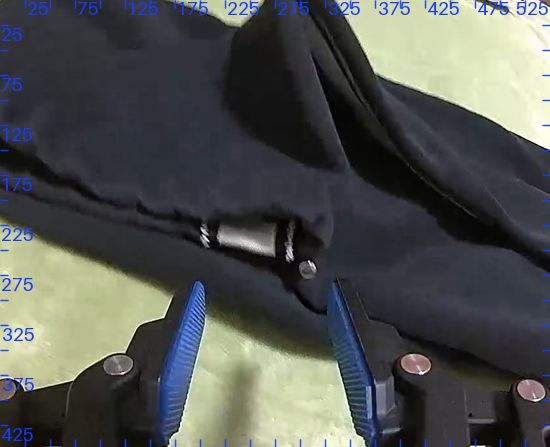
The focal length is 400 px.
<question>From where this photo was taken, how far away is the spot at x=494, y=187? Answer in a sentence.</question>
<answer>The spot at x=494, y=187 has a depth from the camera of 262mm.</answer>
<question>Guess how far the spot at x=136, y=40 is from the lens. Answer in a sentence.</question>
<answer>From the lens, the spot at x=136, y=40 is about 242mm away.</answer>
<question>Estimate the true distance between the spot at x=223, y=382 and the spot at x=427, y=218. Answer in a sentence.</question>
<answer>The distance of the spot at x=223, y=382 from the spot at x=427, y=218 is about 153mm.</answer>
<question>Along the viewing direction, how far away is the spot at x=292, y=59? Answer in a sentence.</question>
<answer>The spot at x=292, y=59 lies at roughly 183mm from the camera.</answer>
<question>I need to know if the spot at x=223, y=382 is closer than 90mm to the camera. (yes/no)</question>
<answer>no</answer>
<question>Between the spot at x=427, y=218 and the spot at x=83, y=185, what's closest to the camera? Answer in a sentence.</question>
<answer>Measured from the camera, the closer of the spot at x=427, y=218 and the spot at x=83, y=185 is the spot at x=83, y=185.</answer>
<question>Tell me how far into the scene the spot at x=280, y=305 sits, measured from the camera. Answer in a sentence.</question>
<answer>The distance from the camera to the spot at x=280, y=305 is 182mm.</answer>
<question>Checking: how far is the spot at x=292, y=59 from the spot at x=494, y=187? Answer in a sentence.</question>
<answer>The Euclidean distance from the spot at x=292, y=59 to the spot at x=494, y=187 measures 182mm.</answer>
